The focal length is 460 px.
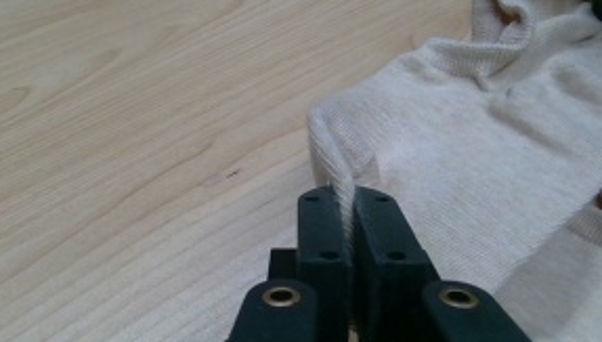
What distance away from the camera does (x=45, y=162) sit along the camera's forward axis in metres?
0.20

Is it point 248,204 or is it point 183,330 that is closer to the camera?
point 183,330

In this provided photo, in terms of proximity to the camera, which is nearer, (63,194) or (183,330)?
(183,330)

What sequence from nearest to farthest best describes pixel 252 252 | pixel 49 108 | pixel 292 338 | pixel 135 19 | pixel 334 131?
pixel 292 338 < pixel 334 131 < pixel 252 252 < pixel 49 108 < pixel 135 19

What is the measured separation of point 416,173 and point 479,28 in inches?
3.32

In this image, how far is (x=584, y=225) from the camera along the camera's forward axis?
17.0 centimetres

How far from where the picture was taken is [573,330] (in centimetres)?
14.2

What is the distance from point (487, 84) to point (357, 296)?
11.1 cm

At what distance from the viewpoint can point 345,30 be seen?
0.27 meters

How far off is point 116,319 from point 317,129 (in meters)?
0.09

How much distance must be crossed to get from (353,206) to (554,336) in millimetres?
87

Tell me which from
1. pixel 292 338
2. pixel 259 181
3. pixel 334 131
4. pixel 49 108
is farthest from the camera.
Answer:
pixel 49 108

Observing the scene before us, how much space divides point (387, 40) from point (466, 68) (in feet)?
0.32

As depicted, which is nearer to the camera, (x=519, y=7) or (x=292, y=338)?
(x=292, y=338)

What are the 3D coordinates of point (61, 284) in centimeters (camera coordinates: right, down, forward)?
(-8.5, 4.0, 15.9)

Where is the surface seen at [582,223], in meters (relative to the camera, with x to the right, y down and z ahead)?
(0.106, 0.020, 0.170)

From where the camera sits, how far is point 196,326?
0.489 feet

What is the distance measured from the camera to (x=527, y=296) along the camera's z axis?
0.504 ft

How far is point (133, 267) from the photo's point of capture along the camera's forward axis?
16.4cm

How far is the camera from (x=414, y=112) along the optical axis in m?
0.16

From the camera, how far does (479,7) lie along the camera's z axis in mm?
184

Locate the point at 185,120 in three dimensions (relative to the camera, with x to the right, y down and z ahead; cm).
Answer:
(-5.4, -2.3, 21.6)
